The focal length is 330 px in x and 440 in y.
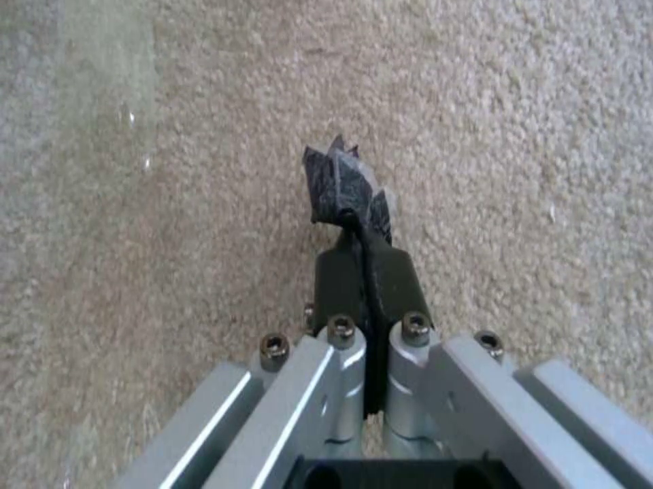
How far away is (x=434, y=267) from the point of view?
12.5 cm

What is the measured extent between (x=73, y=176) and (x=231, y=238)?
0.219ft

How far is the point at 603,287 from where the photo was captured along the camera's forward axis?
124 millimetres

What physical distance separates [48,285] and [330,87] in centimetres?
12.2

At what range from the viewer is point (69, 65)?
0.141 metres

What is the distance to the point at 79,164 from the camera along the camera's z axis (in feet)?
0.430

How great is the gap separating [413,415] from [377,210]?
5.7 cm

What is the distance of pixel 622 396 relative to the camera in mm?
116

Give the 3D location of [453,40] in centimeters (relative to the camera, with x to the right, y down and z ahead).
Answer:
(5.7, -7.0, 14.9)

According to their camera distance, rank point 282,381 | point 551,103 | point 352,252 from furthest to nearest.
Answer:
point 551,103 > point 352,252 > point 282,381

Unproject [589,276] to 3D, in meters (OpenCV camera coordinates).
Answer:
(0.100, 0.008, 0.125)

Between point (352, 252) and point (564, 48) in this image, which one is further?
point (564, 48)

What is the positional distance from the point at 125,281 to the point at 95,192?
0.103 feet

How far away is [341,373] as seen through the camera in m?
0.084

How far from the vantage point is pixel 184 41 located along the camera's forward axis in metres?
0.146

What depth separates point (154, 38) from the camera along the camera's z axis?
146 mm

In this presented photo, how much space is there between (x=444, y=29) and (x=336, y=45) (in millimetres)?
50

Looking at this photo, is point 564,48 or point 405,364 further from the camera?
point 564,48

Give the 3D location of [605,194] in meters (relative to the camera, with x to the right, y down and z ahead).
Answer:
(0.112, -0.016, 0.133)

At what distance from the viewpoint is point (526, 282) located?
0.407 feet

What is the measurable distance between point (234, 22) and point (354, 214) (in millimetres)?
89

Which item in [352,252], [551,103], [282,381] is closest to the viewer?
[282,381]

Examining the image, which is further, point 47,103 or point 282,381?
point 47,103
